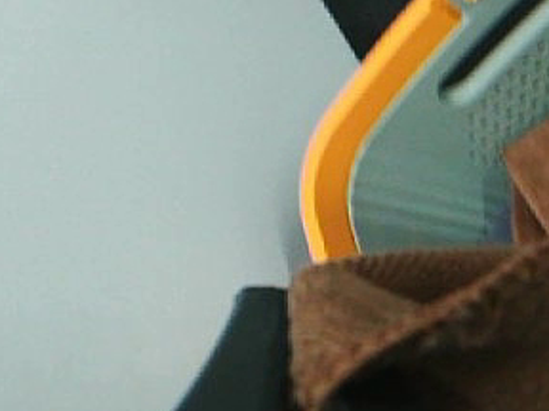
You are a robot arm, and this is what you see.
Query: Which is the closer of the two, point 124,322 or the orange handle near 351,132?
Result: the orange handle near 351,132
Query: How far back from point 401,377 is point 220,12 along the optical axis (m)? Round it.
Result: 0.63 meters
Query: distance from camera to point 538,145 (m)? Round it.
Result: 0.48 meters
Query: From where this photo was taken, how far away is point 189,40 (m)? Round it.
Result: 0.69 meters
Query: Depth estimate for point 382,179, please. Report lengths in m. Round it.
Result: 0.48 meters
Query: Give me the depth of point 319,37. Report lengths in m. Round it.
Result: 0.80 meters
